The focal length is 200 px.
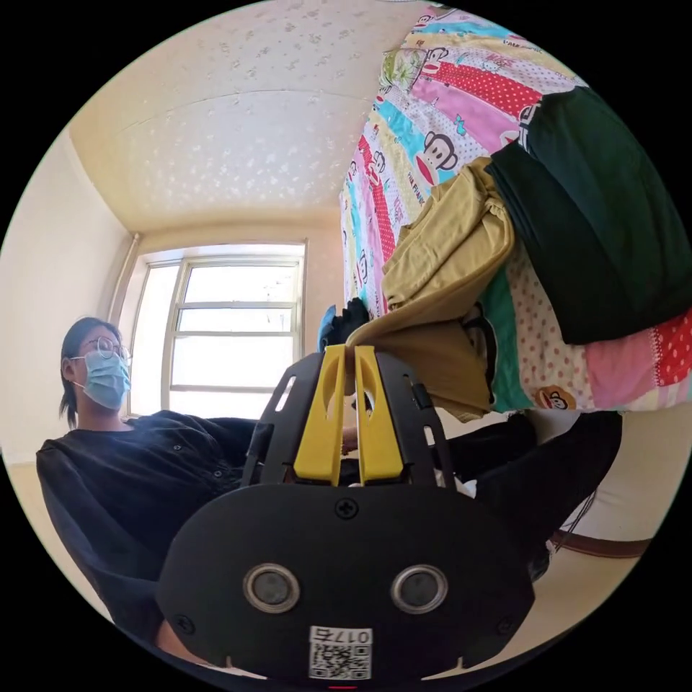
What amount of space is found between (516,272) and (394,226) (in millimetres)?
494

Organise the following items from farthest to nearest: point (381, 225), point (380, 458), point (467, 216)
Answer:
point (381, 225), point (467, 216), point (380, 458)

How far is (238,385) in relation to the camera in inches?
58.23

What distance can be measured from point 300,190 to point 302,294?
85.3 centimetres

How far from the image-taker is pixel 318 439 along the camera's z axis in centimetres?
6.9

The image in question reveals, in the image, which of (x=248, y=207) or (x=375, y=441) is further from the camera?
(x=248, y=207)

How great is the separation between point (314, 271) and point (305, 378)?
1655 mm

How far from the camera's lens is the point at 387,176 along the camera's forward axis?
1.926 feet

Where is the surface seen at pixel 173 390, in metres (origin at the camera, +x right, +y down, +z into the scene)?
(-1.467, 0.301, 1.313)

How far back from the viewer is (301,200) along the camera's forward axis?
1365 mm

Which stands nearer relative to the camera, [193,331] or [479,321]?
[479,321]

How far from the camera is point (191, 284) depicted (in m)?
1.495

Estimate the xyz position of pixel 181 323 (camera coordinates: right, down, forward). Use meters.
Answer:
(-1.468, -0.274, 1.418)

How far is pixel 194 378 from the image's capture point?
4.578 feet

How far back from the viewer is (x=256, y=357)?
5.090 ft

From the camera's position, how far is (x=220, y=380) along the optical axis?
1.448 metres

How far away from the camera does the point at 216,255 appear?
153.9 cm

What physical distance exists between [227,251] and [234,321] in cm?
68.0

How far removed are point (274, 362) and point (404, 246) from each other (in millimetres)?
1367

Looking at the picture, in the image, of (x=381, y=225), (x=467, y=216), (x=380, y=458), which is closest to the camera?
(x=380, y=458)

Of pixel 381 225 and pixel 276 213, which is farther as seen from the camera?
pixel 276 213

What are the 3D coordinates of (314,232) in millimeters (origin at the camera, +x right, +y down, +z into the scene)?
(-297, -1090, 1611)

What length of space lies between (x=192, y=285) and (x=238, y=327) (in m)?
0.673
